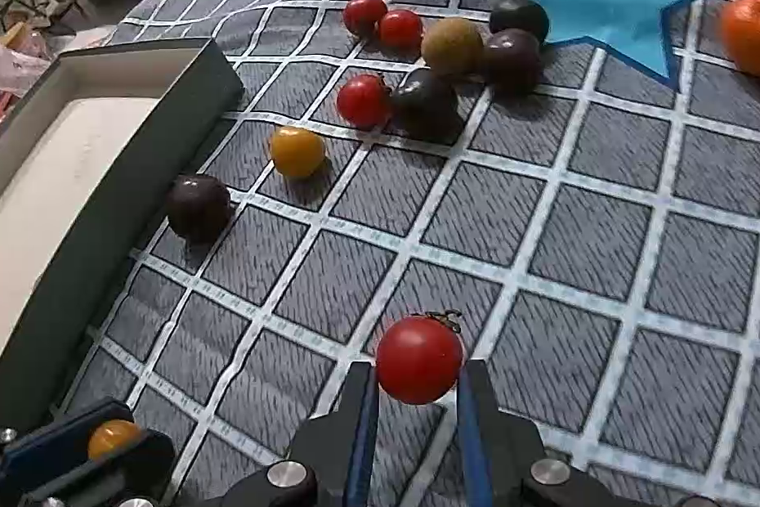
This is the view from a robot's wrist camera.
1. Length of the straight line joining the red cherry tomato seen at 419,352 and the brownish-yellow round fruit seen at 115,433? (Unit: m) Number only.
0.108
2. Judging by the image, how wide do you think the red cherry tomato seen at 419,352 is? (Unit: m) Number only.
0.020
